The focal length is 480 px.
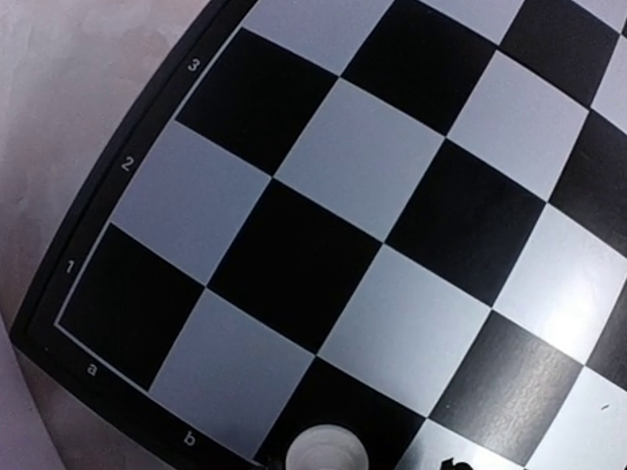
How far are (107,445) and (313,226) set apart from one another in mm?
93

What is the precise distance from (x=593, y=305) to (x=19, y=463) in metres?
0.164

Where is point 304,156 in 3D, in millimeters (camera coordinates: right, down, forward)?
(-2, -19, 117)

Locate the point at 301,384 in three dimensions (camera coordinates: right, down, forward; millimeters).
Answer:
(-3, 36, 111)

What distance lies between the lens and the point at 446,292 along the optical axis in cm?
11.2

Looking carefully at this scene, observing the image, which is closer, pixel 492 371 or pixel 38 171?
pixel 492 371

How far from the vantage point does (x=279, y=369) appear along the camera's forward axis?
11.2 centimetres

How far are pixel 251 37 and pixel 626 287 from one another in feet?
0.405

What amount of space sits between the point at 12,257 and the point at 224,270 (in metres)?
0.080

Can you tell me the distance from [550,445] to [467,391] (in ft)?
0.098

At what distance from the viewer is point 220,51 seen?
0.401ft

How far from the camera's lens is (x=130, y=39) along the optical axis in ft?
0.464

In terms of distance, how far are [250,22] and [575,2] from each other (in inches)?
3.88

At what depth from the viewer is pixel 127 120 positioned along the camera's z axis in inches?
4.81

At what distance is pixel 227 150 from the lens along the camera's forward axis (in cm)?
11.9

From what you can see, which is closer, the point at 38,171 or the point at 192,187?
the point at 192,187

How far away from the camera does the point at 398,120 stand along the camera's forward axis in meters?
0.117

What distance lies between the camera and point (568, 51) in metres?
0.118

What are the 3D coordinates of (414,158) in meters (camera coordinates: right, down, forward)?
(0.025, -0.019, 0.116)

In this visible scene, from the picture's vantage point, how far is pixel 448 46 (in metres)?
0.119
